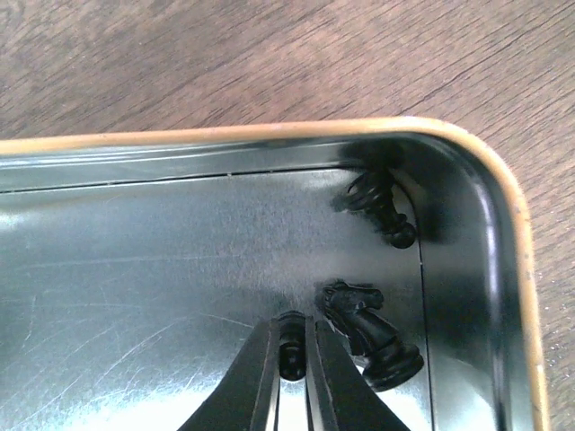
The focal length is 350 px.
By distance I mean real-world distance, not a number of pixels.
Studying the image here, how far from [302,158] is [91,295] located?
81mm

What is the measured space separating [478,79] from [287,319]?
0.323ft

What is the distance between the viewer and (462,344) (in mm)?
88

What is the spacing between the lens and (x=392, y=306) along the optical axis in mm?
109

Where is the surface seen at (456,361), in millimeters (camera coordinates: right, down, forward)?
(45, 38, 91)

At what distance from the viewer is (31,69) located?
117 millimetres

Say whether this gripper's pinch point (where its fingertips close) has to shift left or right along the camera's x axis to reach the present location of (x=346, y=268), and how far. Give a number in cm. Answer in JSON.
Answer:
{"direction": "right", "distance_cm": 1.8}

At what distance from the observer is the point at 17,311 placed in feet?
0.372

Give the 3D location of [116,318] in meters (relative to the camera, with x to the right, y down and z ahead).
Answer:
(-0.055, 0.034, 0.113)

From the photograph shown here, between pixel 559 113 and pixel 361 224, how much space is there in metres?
0.074

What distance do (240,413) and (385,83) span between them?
0.103 metres

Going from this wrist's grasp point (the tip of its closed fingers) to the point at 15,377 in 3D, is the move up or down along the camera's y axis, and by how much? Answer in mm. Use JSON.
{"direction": "down", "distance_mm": 19}

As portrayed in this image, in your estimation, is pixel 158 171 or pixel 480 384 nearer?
pixel 480 384

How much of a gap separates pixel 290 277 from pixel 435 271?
43mm

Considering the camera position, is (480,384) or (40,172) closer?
(480,384)

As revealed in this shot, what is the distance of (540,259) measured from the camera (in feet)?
0.365

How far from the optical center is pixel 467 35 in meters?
0.114

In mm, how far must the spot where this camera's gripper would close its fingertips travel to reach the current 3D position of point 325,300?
18

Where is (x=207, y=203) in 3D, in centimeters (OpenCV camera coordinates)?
(-2.5, -0.4, 11.3)

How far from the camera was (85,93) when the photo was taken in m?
0.116

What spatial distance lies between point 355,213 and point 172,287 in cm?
6.3

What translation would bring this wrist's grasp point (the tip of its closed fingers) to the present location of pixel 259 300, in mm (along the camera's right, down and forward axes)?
(-10, -7, 17)

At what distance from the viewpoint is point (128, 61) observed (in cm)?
11.6

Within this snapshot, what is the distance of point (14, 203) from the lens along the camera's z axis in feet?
0.376
